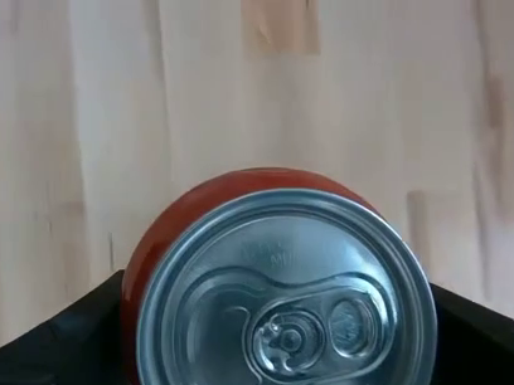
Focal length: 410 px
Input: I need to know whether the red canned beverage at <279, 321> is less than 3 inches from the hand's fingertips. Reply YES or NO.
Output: YES.
